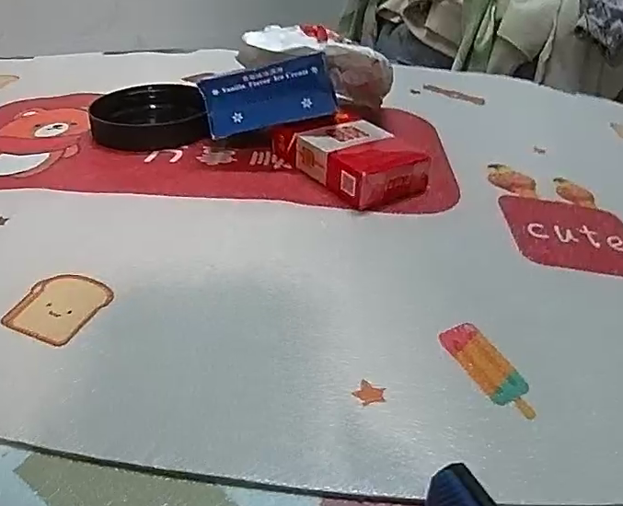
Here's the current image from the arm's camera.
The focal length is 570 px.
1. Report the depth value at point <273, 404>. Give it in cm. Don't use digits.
twenty centimetres
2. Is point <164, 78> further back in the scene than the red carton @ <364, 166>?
yes
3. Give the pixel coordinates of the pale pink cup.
no pale pink cup visible
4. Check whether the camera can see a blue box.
yes
